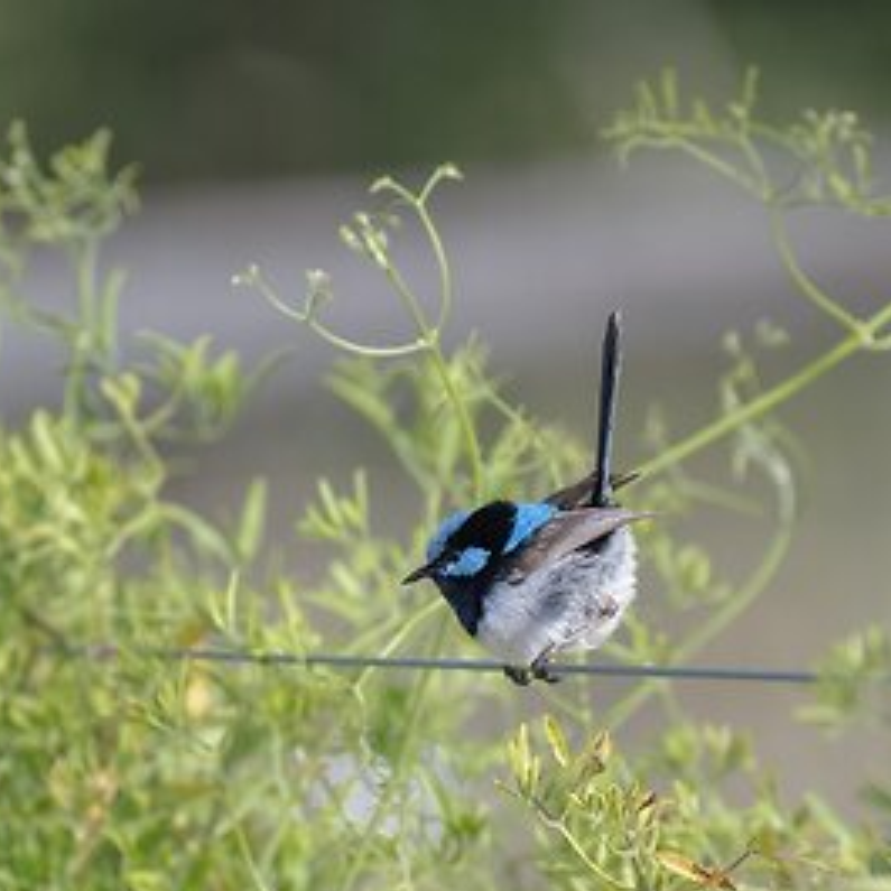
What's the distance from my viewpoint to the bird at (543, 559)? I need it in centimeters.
125.7 centimeters
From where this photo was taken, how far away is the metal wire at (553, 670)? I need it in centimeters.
130.6 centimeters
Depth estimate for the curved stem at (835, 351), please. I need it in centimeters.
136.5 centimeters
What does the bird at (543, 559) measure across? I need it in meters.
0.058 meters
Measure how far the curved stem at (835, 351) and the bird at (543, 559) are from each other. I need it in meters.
0.157 meters
